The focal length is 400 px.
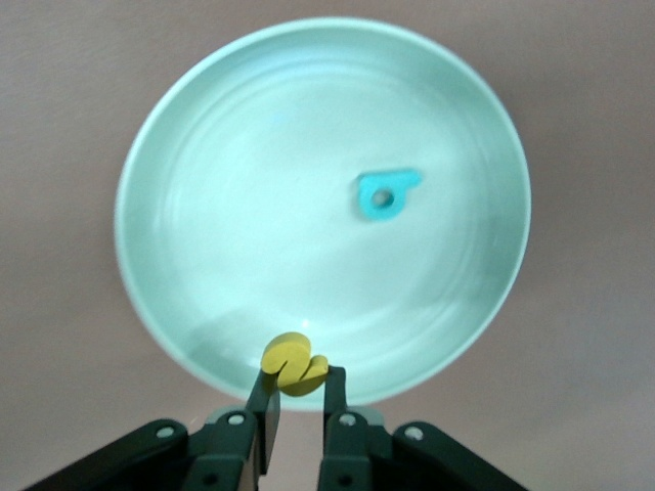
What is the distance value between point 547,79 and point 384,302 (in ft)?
0.472

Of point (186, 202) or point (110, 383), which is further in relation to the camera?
point (110, 383)

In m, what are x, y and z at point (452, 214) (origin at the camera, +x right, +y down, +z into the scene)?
(0.066, -0.018, 0.213)

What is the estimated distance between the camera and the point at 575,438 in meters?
0.306

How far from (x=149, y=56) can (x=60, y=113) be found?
0.159ft

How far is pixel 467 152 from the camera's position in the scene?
19.7cm

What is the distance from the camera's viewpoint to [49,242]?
19.9 centimetres

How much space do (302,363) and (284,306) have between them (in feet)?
0.275

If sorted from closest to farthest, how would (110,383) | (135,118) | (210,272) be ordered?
(135,118)
(210,272)
(110,383)

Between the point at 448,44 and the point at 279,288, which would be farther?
the point at 279,288

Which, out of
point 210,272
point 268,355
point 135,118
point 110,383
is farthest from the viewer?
point 110,383

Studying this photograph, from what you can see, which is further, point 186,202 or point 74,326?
point 74,326

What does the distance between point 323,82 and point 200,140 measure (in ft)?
0.205

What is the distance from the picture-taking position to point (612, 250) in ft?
0.789

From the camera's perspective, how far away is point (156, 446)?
104 millimetres

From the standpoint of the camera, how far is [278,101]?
181mm

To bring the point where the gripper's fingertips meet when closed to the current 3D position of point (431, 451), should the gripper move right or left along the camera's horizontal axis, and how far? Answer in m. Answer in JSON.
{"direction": "right", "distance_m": 0.037}

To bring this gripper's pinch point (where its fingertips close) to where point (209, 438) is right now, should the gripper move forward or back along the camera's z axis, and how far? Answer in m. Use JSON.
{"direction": "back", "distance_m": 0.052}

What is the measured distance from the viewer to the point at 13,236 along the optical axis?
196 mm

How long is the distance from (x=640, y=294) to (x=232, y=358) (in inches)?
10.31

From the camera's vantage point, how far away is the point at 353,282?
22.4 cm

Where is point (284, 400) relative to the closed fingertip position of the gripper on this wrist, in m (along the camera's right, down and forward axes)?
(-0.016, 0.028, 0.062)

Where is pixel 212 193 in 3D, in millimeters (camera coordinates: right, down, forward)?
(-58, -26, 195)

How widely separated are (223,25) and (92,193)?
0.102 m

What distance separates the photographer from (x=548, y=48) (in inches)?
7.50

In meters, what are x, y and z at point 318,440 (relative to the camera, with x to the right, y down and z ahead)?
(-0.008, 0.135, 0.275)

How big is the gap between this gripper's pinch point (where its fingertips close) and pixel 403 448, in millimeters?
67
